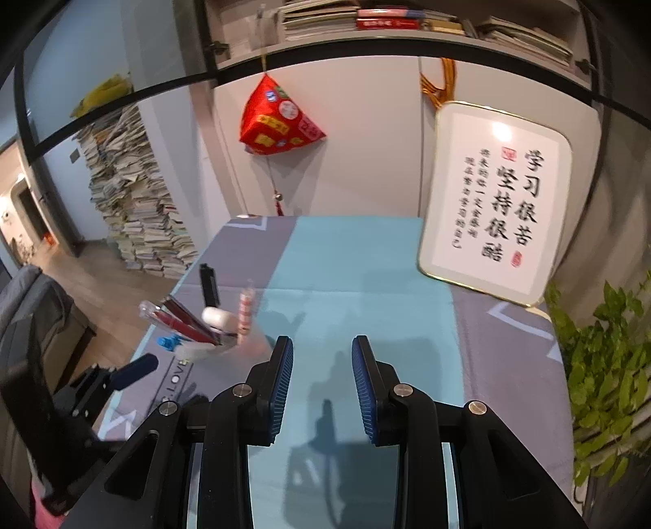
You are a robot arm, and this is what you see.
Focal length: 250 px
Looking at the point at (139, 275) and the point at (385, 70), the one further back is the point at (139, 275).
Of the point at (330, 177) and the point at (193, 430), the camera is closer to the point at (193, 430).
Of the point at (140, 122) and the point at (278, 473), the one farther from the camera is the point at (140, 122).
The camera depth at the point at (179, 248) is 102.7 centimeters.
